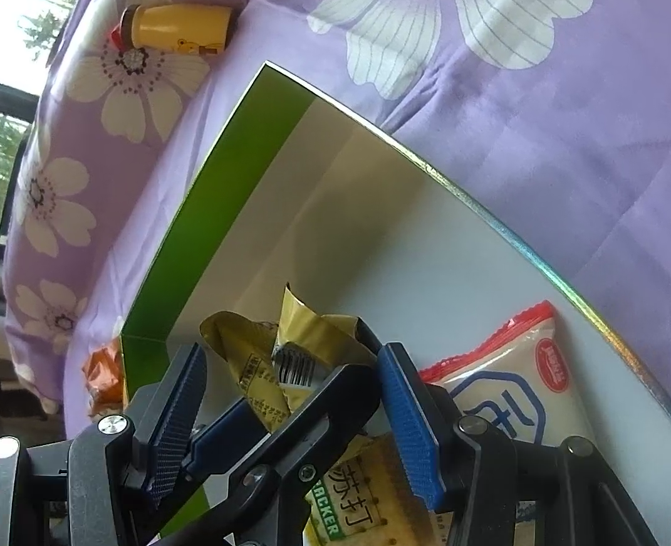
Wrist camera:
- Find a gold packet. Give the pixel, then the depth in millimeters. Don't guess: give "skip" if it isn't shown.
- (293,355), 118 mm
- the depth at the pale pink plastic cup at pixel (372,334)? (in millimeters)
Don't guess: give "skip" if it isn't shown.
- skip
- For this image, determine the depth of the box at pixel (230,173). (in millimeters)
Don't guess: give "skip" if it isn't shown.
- About 192 mm
